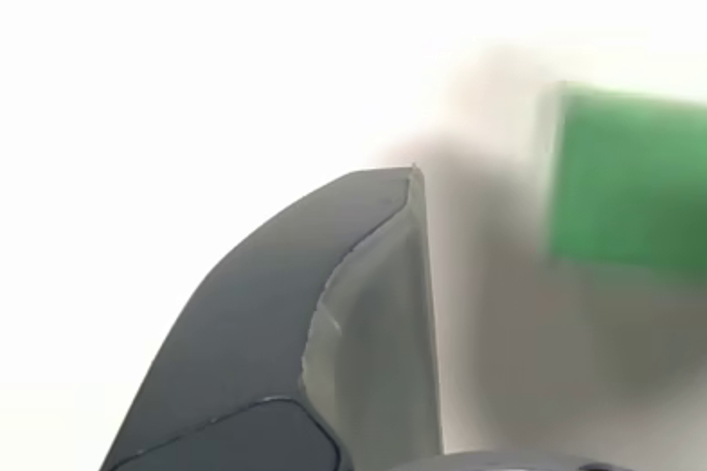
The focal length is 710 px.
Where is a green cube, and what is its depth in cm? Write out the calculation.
Pixel: (646, 166)
Opposite edges: (628, 265), (655, 98)
Size in pixels = sqrt((655 - 628)**2 + (265 - 98)**2) = 169 px
True size ~ 4.0 cm
Distance from the camera = focal length * true size / size in pixels = 710 * 4.0 / 169 = 16.8 cm
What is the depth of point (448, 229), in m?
0.22
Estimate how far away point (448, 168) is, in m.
0.21
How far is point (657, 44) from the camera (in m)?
0.19
